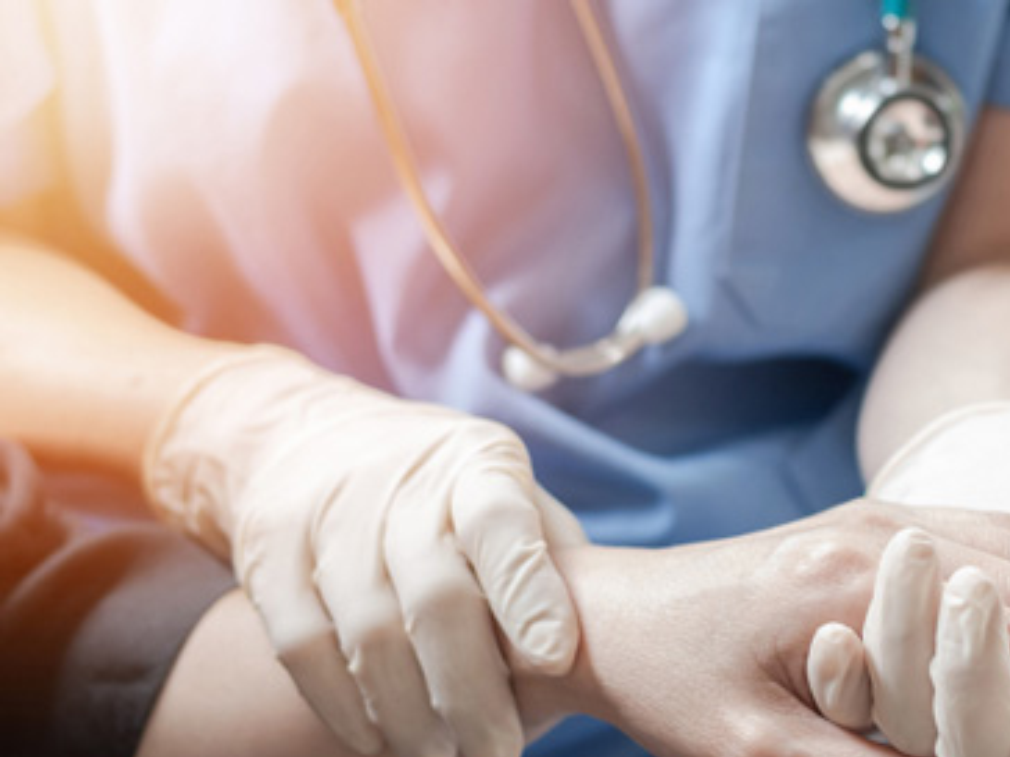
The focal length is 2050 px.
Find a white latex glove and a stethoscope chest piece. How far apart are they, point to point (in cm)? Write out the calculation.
White latex glove: pixel (373, 547), depth ≈ 56.6 cm
Stethoscope chest piece: pixel (886, 131), depth ≈ 60.3 cm
Offset across the image ≈ 18.9 cm
Depth offset = 60.3 - 56.6 = 3.7 cm
Distance = √(offset across the image² + depth offset²) = √(18.9² + 3.7²) = 19.3 cm
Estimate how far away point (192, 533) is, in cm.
63.3
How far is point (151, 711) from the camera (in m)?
0.584
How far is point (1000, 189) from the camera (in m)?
0.699
